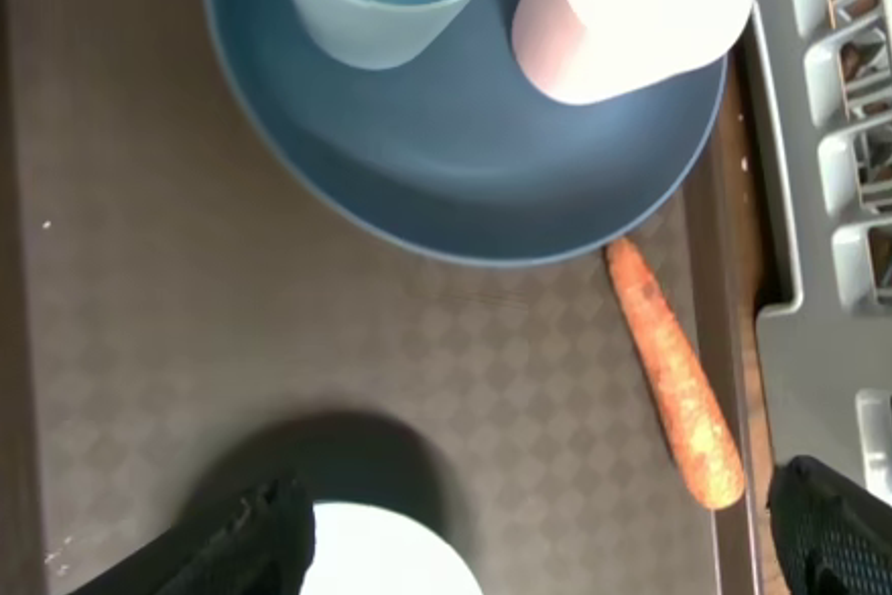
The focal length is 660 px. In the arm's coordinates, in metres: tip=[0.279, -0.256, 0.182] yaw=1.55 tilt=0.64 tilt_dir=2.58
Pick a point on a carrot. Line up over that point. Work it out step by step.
Carrot: pixel (677, 382)
Where the gripper would land: (370, 376)
Offset right in the image ≈ 0.130 m
Offset up in the image ≈ -0.004 m
Image right, in the arm's axes = (cos(yaw), sin(yaw)) = (cos(1.55), sin(1.55)) = (0.021, 1.000)
Image up, in the arm's axes = (-sin(yaw), cos(yaw)) = (-1.000, 0.021)
Move = offset right × image right + offset up × image up = 0.130 × (0.021, 1.000) + (-0.004) × (-1.000, 0.021) = (0.007, 0.130) m
Target = tip + move = (0.279, -0.256) + (0.007, 0.130) = (0.286, -0.126) m
Length of the move = √(0.007² + 0.130²) = 0.130 m
Lined up already (within 0.02 m)? 0.130 ≥ 0.02, so no
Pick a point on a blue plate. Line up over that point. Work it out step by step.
Blue plate: pixel (470, 177)
Where the gripper would land: (370, 376)
Offset right in the image ≈ 0.039 m
Offset up in the image ≈ 0.084 m
Image right, in the arm's axes = (cos(yaw), sin(yaw)) = (cos(1.55), sin(1.55)) = (0.021, 1.000)
Image up, in the arm's axes = (-sin(yaw), cos(yaw)) = (-1.000, 0.021)
Move = offset right × image right + offset up × image up = 0.039 × (0.021, 1.000) + 0.084 × (-1.000, 0.021) = (-0.083, 0.041) m
Target = tip + move = (0.279, -0.256) + (-0.083, 0.041) = (0.196, -0.215) m
Length of the move = √((-0.083)² + 0.041²) = 0.093 m
Lined up already (within 0.02 m)? 0.093 ≥ 0.02, so no
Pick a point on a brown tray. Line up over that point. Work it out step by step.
Brown tray: pixel (126, 299)
Where the gripper would land: (370, 376)
Offset right in the image ≈ -0.090 m
Offset up in the image ≈ 0.030 m
Image right, in the arm's axes = (cos(yaw), sin(yaw)) = (cos(1.55), sin(1.55)) = (0.021, 1.000)
Image up, in the arm's axes = (-sin(yaw), cos(yaw)) = (-1.000, 0.021)
Move = offset right × image right + offset up × image up = -0.090 × (0.021, 1.000) + 0.030 × (-1.000, 0.021) = (-0.032, -0.089) m
Target = tip + move = (0.279, -0.256) + (-0.032, -0.089) = (0.247, -0.345) m
Length of the move = √((-0.032)² + (-0.089)²) = 0.095 m
Lined up already (within 0.02 m)? 0.095 ≥ 0.02, so no
